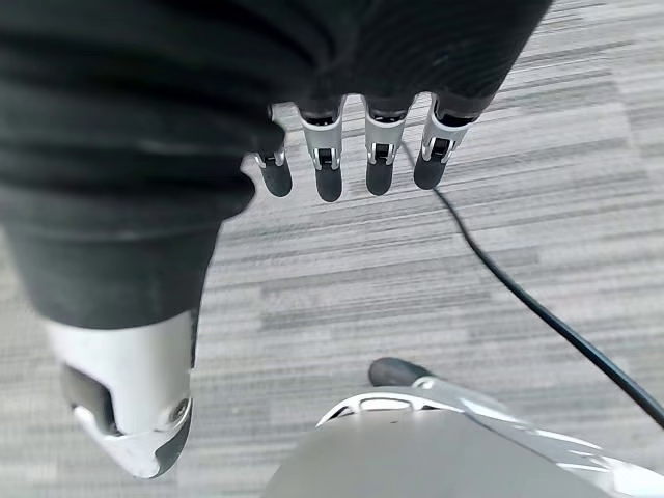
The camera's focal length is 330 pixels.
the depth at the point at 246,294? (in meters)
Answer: 0.649 metres
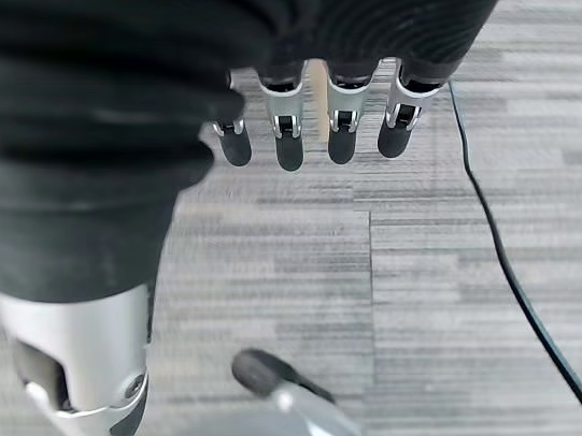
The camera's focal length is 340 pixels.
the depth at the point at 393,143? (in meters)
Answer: 0.183 metres
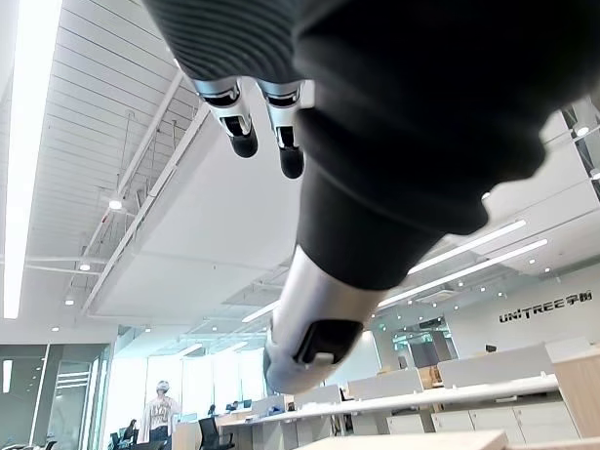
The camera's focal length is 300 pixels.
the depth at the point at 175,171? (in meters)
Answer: 2.226 metres
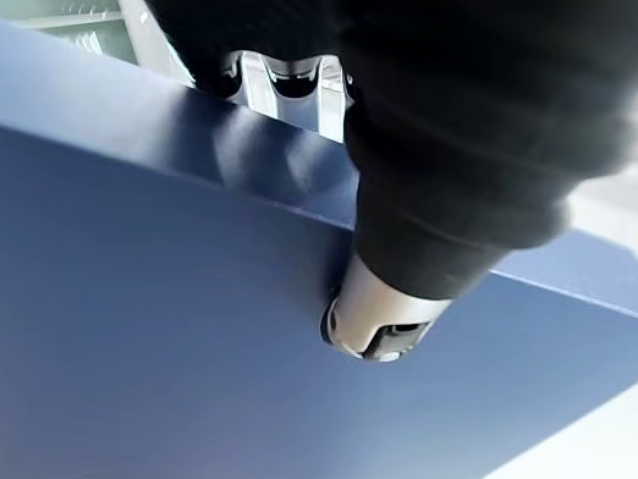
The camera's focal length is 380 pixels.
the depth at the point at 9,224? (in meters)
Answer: 0.104 metres
